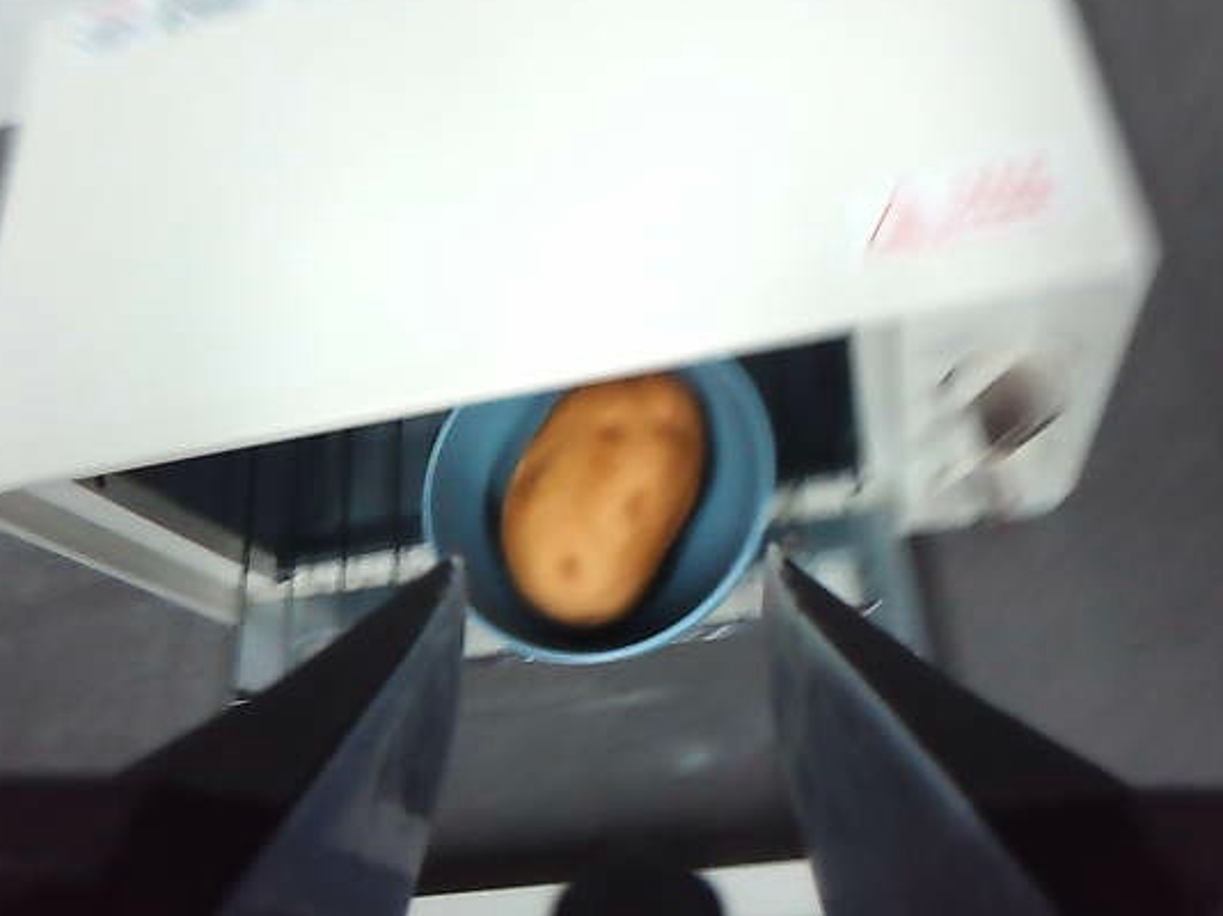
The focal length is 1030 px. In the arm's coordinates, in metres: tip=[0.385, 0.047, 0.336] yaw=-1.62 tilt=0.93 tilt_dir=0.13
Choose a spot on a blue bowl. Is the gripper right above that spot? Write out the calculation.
Blue bowl: at (734, 456)
Spot straight below the gripper: (743, 767)
Gap right in the picture ≈ -0.006 m
Gap up in the picture ≈ 0.118 m
Picture right, in the arm's axes = (cos(yaw), sin(yaw)) = (cos(-1.62), sin(-1.62)) = (-0.049, -0.999)
Picture up, in the arm's axes = (-sin(yaw), cos(yaw)) = (0.999, -0.049)
Move = gap right · picture right + gap up · picture up = -0.006 · (-0.049, -0.999) + 0.118 · (0.999, -0.049) = (0.118, 0.000) m
New position = tip + move = (0.385, 0.047) + (0.118, 0.000) = (0.503, 0.047) m
Distance to move = √(0.118² + 0.000²) = 0.118 m
Lined up (within 0.02 m)? 0.118 ≥ 0.02, so no
